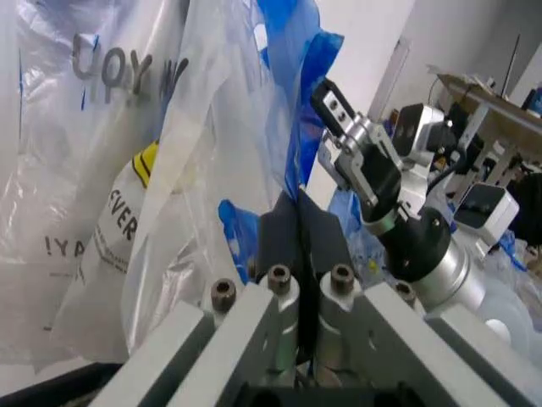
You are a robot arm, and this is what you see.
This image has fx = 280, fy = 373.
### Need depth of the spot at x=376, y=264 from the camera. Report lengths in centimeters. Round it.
Roughly 87 cm.

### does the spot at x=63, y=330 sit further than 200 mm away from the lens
Yep

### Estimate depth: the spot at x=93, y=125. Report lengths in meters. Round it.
I'd say 0.25 m.

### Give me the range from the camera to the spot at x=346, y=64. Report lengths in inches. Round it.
Depth: 21 in.

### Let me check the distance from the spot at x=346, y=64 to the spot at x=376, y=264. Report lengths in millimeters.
About 519 mm, straight-line.

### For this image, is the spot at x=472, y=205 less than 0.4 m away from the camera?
Yep

